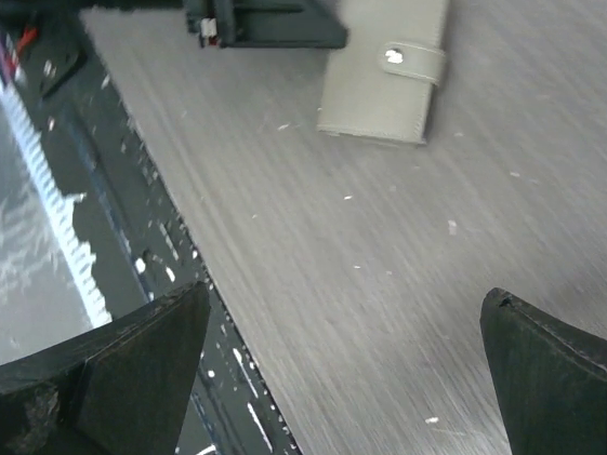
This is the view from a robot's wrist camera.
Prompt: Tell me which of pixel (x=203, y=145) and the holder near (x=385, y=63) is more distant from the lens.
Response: pixel (x=203, y=145)

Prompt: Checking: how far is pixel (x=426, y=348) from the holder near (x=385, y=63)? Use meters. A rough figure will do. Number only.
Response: 0.19

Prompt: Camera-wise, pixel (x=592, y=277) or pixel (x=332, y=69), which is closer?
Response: pixel (x=592, y=277)

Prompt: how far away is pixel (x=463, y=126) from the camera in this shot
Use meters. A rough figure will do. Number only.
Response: 0.30

